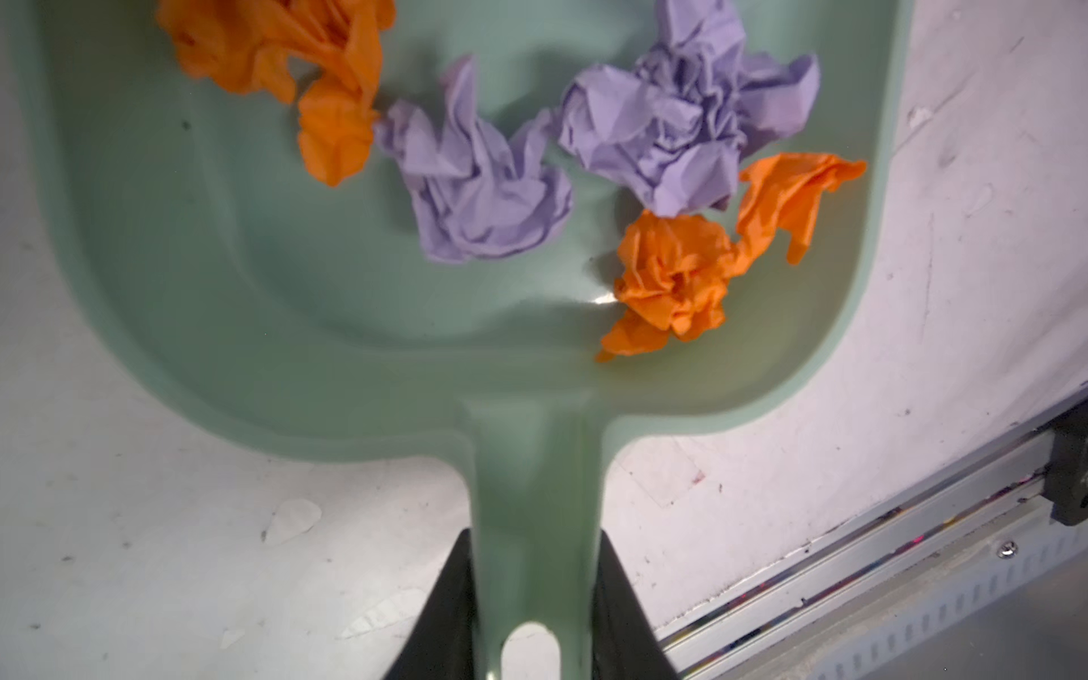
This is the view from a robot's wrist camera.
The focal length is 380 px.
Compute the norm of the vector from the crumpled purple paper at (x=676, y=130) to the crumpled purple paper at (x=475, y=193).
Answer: 44 millimetres
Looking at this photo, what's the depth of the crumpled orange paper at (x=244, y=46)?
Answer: 69 millimetres
